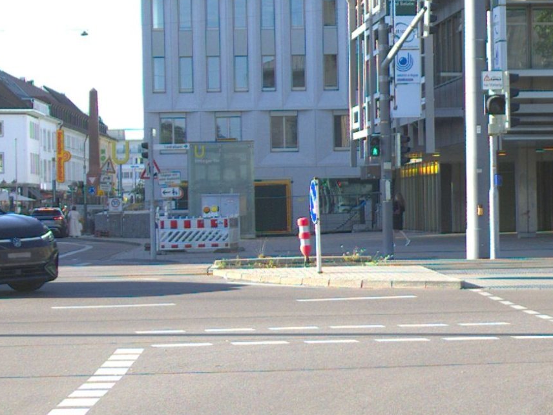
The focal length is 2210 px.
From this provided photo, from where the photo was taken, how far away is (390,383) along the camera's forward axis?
54.9 feet

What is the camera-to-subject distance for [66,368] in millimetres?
18524

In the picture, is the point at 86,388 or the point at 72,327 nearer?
the point at 86,388

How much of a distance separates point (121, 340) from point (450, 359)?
3805 mm

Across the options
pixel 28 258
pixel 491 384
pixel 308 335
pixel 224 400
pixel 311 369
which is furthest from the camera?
pixel 28 258

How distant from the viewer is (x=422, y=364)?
18362 millimetres

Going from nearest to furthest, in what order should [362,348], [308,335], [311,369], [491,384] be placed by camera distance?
1. [491,384]
2. [311,369]
3. [362,348]
4. [308,335]

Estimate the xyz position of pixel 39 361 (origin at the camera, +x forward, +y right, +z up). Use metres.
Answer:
(19.13, -2.03, -1.31)

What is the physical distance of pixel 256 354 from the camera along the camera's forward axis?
1957cm

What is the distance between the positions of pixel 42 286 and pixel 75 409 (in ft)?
50.4

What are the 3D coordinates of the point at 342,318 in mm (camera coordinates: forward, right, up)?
(23986, 721, -1194)

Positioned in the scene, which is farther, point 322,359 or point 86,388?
point 322,359

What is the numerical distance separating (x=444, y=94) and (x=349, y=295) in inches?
1562

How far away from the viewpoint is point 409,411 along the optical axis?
14649 mm

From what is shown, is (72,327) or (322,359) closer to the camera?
(322,359)

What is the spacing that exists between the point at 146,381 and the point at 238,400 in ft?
6.35

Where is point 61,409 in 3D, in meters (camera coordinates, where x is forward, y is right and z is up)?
(15.02, -1.45, -1.35)

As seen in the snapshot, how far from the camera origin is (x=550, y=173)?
244 ft

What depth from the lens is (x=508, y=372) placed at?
57.9 ft

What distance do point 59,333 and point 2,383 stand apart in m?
5.08

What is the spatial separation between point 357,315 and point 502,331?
9.59 feet

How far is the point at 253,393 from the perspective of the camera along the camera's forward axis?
15.9 metres

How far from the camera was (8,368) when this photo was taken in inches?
728
